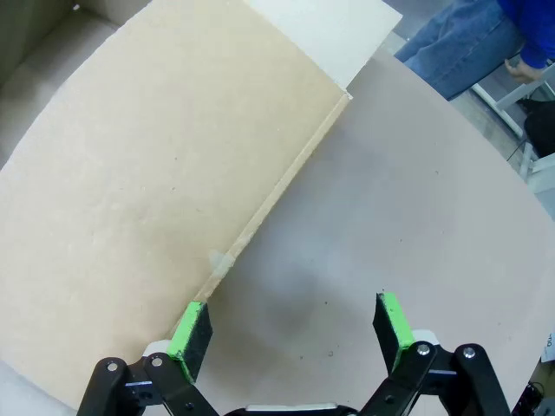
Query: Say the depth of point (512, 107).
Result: 141.1 centimetres.
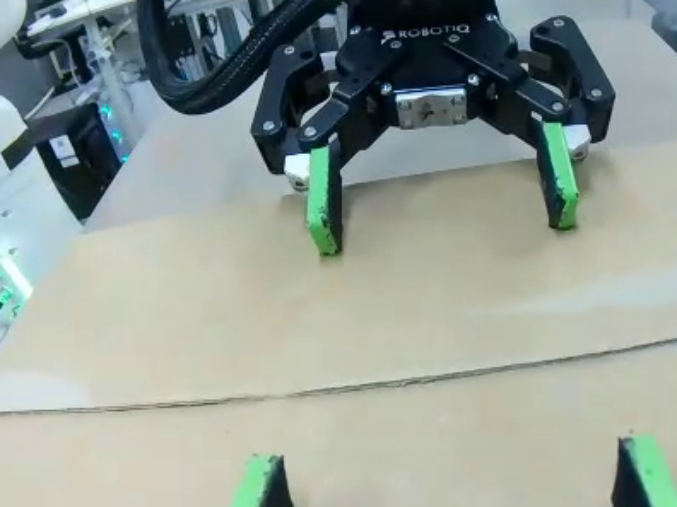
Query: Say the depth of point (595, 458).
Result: 14.9 centimetres.
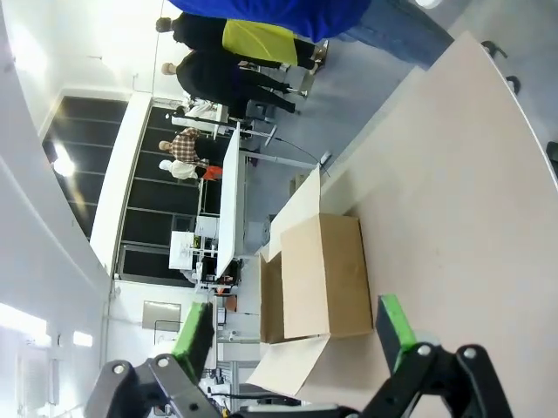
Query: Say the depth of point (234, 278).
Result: 532.5 centimetres.
